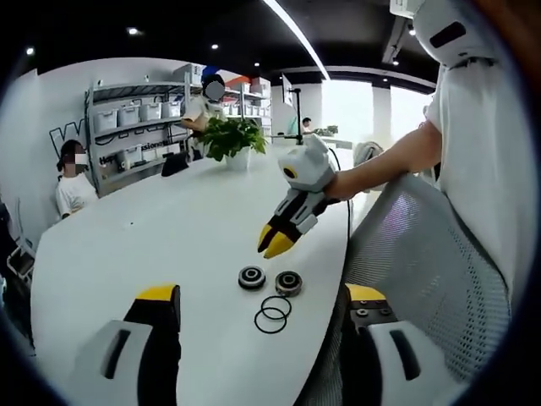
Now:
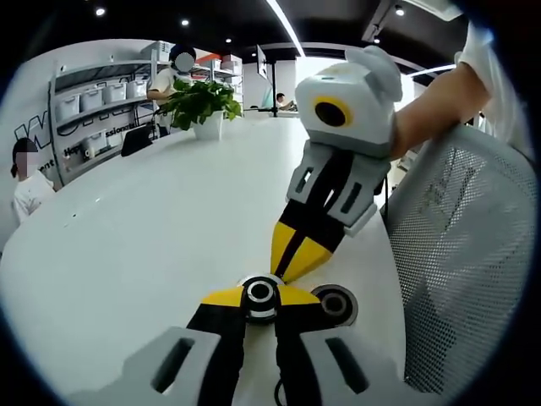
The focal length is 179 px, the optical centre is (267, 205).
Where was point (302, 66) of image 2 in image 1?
[327, 90]
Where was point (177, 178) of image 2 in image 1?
[214, 204]
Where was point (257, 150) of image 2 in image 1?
[275, 184]
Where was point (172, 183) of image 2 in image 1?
[211, 208]
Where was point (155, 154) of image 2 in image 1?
[193, 178]
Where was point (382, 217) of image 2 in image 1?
[348, 241]
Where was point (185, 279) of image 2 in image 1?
[220, 264]
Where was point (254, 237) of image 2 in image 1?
hidden
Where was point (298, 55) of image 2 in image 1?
[324, 78]
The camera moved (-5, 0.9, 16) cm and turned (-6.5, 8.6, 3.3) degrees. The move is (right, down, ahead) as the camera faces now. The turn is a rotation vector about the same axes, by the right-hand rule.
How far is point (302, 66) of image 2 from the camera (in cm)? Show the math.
Match in image 1: (327, 90)
Lens distortion: too large to triangulate
Estimated depth ≈ 418.9 cm
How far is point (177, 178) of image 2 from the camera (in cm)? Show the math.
Match in image 1: (214, 204)
Lens distortion: too large to triangulate
Estimated depth ≈ 36.8 cm
